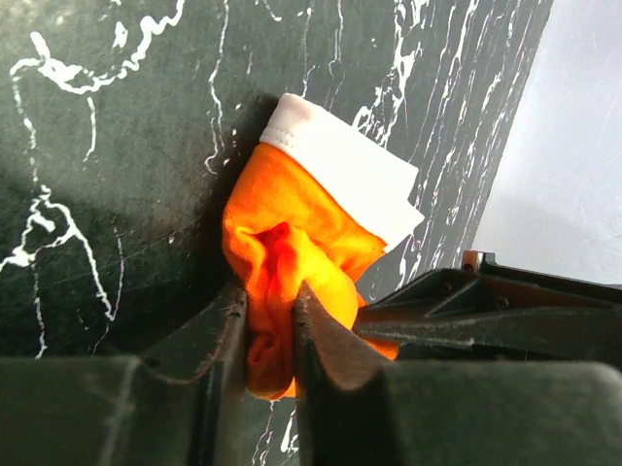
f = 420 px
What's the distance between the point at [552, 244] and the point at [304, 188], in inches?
26.2 in.
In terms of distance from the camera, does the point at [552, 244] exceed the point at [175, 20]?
Yep.
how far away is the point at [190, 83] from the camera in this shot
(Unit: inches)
4.2 in.
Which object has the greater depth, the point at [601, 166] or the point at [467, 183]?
The point at [601, 166].
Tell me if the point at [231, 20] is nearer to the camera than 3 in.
Nope.
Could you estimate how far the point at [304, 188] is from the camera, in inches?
5.3 in.
